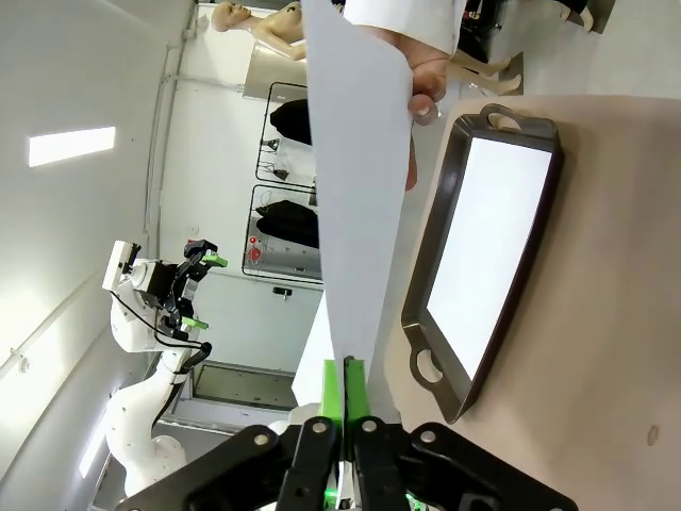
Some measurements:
[request] Along the viewing direction, how far away is pixel (x=525, y=368)?
[reply] 1.2 ft or so.
[request] Pixel (x=296, y=105) closer than pixel (x=276, y=237)? Yes or no?
[reply] Yes
[request] Tell me: pixel (x=90, y=86) or pixel (x=601, y=48), which is nearer the camera?
[reply] Pixel (x=601, y=48) is closer.
[request] Along the viewing direction, how far away is pixel (x=345, y=260)?
[reply] 0.4 ft from the camera.
